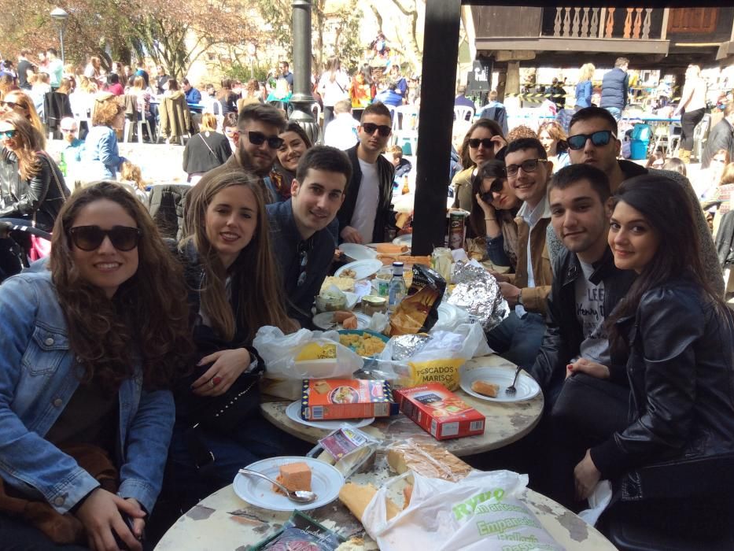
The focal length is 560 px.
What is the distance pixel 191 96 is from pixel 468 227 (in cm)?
1641

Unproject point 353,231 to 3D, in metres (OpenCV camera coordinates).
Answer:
(-0.11, -0.38, 4.76)

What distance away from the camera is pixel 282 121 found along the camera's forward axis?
425cm

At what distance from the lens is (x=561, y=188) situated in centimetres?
286

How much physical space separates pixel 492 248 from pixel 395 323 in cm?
184

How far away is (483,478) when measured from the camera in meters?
1.40

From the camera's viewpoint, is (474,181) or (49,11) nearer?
(474,181)

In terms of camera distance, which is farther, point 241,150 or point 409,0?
point 409,0

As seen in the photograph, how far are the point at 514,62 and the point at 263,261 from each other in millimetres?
19766

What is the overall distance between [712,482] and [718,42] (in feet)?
73.2

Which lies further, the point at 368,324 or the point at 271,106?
the point at 271,106

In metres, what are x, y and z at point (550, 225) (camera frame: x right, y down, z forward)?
(1.12, -0.31, 3.44)

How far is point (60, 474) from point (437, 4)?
3.61m

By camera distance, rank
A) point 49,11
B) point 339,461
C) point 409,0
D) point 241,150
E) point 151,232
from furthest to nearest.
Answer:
point 409,0
point 49,11
point 241,150
point 151,232
point 339,461

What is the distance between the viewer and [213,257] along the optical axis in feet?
8.25

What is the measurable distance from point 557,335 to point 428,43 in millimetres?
2321

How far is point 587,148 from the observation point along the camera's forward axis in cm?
367

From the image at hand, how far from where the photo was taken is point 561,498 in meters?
2.39

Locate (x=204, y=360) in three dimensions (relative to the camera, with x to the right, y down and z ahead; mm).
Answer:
(-626, 328, 2161)

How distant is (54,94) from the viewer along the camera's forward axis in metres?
13.6

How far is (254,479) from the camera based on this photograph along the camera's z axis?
1636 millimetres

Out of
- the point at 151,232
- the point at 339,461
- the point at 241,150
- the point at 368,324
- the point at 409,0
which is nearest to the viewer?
the point at 339,461

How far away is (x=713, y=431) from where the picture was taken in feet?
6.21
